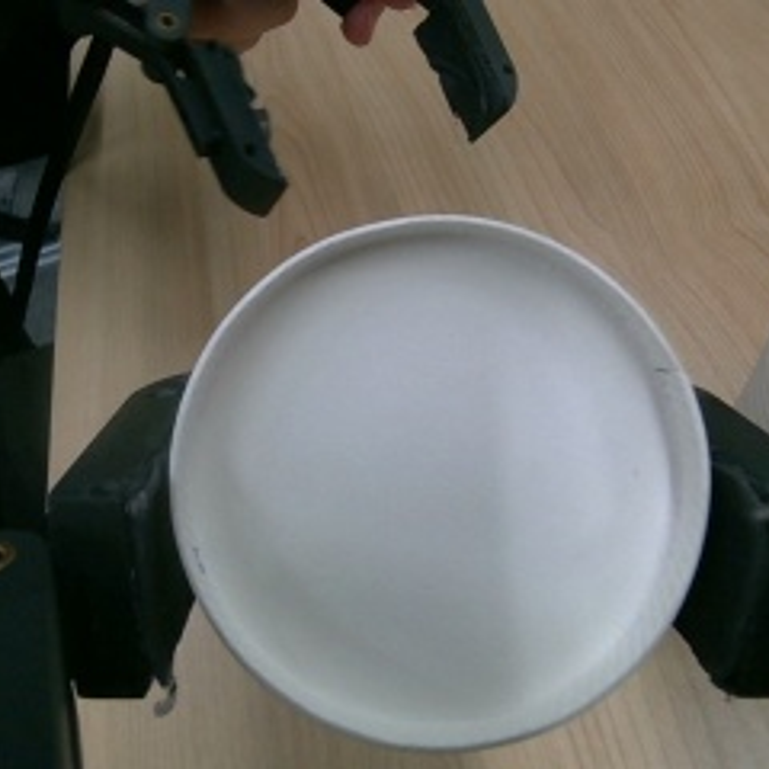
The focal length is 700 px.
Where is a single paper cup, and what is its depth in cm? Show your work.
Pixel: (443, 482)
Opposite edges: (249, 292), (627, 670)
Apparent span = sqrt((627 - 249)**2 + (670 - 292)**2) = 535 px
Physical span ~ 5.5 cm
Depth = focal length * physical span / apparent span = 700 * 5.5 / 535 = 7.2 cm
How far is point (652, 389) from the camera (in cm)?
7.5
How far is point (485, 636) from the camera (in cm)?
7.3
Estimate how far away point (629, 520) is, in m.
0.074
